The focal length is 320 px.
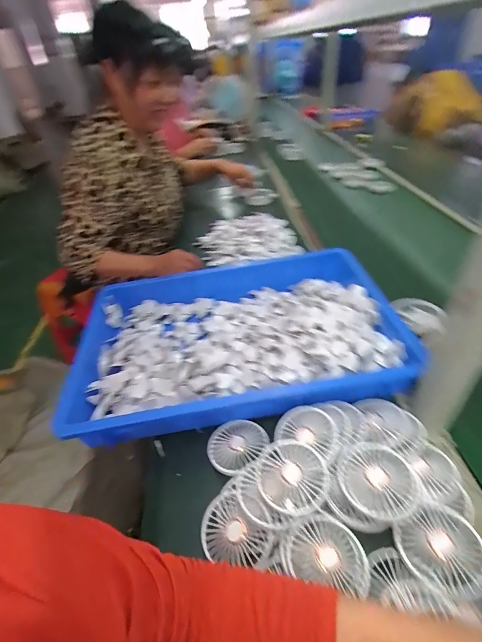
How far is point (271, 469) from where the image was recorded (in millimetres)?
414

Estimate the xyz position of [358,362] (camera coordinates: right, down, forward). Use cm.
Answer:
(18.8, 6.5, 51.3)

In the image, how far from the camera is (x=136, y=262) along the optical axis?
86.8 centimetres

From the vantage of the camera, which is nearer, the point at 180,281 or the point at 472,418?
the point at 472,418

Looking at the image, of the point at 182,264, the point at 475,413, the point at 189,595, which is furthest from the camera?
the point at 182,264

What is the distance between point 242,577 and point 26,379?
1.064 meters

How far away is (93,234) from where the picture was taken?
860 mm

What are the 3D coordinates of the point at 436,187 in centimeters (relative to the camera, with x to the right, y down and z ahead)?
(128.2, -87.7, 210.9)

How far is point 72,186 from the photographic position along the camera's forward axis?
818 mm

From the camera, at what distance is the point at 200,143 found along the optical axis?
61.96 inches

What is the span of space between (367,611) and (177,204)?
1050 mm

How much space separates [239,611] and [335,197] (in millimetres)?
1462

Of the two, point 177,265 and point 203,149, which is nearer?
point 177,265

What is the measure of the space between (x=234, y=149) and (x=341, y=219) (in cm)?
70.9

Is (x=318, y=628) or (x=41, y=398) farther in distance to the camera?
(x=41, y=398)

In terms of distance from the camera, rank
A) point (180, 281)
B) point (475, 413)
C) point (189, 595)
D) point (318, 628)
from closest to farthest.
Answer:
point (318, 628) → point (189, 595) → point (475, 413) → point (180, 281)

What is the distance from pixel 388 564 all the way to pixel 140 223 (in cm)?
94.1

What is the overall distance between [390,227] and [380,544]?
1.263 m

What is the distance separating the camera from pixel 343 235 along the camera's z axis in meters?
1.537

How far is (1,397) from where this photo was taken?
3.445ft

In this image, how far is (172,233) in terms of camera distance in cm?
104.4

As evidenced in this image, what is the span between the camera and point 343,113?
6.671ft

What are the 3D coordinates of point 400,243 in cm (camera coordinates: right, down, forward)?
(67.3, -33.0, 136.1)
